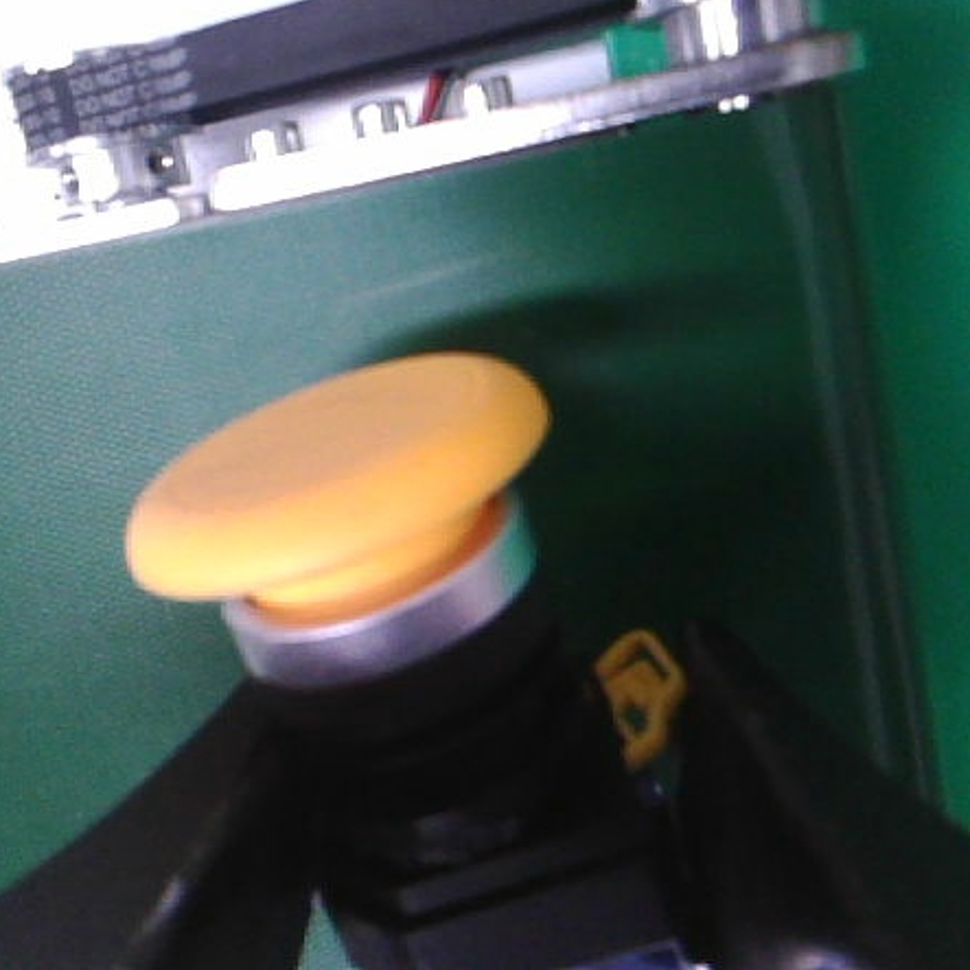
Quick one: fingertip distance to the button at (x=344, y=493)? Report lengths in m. 0.040m in a straight line.
